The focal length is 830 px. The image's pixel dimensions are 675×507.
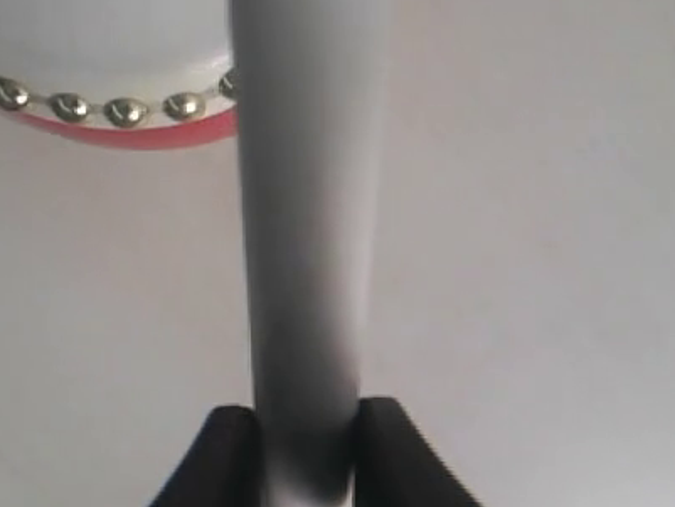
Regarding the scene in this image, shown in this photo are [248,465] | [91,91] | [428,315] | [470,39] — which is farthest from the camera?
[428,315]

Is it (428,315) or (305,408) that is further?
(428,315)

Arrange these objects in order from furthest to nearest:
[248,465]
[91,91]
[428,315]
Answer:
1. [428,315]
2. [91,91]
3. [248,465]

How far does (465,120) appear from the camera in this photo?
288mm

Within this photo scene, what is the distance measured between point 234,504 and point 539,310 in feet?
0.766

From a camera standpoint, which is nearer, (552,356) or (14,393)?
(14,393)

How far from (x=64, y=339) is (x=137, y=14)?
0.156m

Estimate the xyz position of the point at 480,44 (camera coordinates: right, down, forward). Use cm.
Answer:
(4.8, -7.1, 28.3)

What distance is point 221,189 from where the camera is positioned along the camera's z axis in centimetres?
28.4

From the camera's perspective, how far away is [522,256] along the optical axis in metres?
0.302

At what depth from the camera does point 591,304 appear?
0.310 metres

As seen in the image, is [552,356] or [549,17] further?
[552,356]

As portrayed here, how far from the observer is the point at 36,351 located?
0.289 meters

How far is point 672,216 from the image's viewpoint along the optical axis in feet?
1.002

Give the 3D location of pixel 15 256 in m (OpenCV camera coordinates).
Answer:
(-0.110, 0.001, 0.280)

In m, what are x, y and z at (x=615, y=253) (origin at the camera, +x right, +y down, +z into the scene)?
(0.100, 0.000, 0.306)

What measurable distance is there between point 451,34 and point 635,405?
6.08 inches

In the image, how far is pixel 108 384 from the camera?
294 mm

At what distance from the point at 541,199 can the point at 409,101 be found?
0.193 ft

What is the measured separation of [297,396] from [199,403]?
0.629 feet

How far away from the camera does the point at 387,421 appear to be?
0.357ft

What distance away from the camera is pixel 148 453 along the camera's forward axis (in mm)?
302
